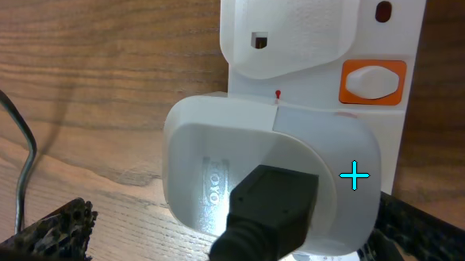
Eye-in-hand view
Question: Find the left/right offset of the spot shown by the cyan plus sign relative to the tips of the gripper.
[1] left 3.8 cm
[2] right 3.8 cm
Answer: [2]

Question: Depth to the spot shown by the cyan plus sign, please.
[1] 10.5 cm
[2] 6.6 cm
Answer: [2]

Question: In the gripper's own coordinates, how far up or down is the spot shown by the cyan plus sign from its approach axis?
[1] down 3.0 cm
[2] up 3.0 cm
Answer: [2]

